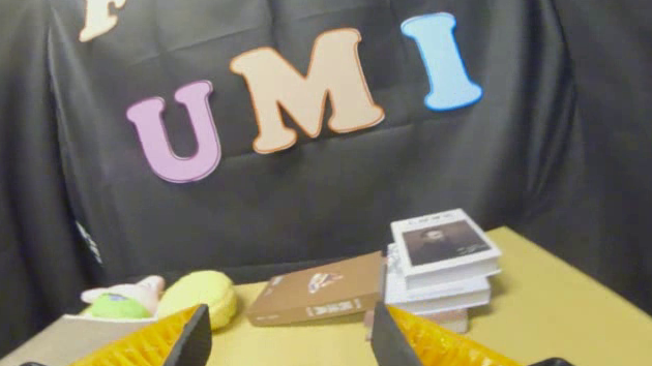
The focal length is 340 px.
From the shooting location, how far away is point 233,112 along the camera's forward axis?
885mm

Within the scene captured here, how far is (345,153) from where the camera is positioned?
0.887 meters

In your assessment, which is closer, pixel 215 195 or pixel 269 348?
pixel 269 348

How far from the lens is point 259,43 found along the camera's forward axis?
2.748 feet

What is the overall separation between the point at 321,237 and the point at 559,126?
806mm

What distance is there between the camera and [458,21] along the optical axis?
0.786 meters

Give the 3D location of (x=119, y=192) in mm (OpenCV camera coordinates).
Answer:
(-668, 39, 958)

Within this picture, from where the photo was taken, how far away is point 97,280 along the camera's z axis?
3.278 feet

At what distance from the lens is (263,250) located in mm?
965

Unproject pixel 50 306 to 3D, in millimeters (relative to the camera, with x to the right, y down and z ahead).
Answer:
(-866, 463, 742)

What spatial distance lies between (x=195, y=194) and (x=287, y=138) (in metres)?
0.338

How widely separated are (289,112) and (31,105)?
862 mm

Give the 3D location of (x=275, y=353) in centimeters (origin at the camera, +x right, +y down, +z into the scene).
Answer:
(-7.8, 32.6, 49.5)

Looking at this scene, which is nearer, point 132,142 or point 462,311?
point 462,311

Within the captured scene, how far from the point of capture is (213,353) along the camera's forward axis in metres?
0.504

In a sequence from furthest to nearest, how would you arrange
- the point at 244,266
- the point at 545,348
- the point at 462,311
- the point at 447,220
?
1. the point at 244,266
2. the point at 447,220
3. the point at 462,311
4. the point at 545,348

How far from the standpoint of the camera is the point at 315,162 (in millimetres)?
898

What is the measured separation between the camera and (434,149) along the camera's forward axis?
0.875 meters

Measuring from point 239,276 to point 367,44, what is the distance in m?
0.851

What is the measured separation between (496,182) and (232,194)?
29.25 inches

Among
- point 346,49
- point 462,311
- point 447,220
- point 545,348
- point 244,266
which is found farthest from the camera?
point 244,266

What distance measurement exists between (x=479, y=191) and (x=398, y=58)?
0.464 metres
